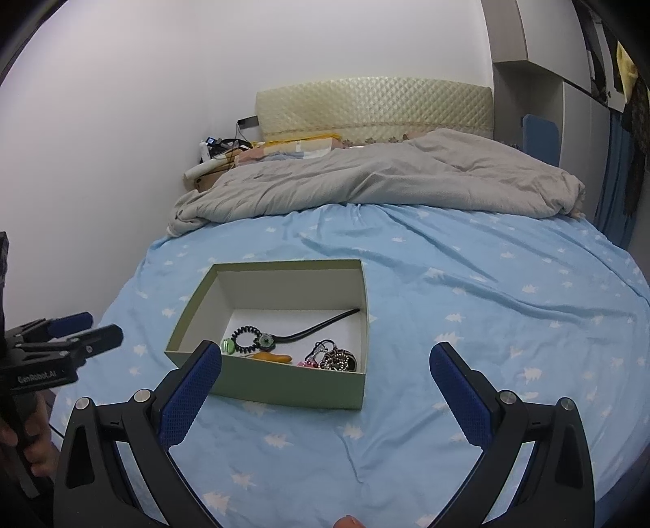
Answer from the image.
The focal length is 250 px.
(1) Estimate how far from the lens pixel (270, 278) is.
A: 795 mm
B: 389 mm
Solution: B: 389 mm
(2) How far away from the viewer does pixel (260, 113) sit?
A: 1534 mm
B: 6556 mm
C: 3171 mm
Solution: A: 1534 mm
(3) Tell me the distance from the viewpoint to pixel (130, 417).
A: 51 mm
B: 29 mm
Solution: A: 51 mm
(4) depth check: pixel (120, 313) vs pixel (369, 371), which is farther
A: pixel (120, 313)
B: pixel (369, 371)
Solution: A: pixel (120, 313)
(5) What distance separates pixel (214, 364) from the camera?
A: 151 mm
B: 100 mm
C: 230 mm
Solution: B: 100 mm
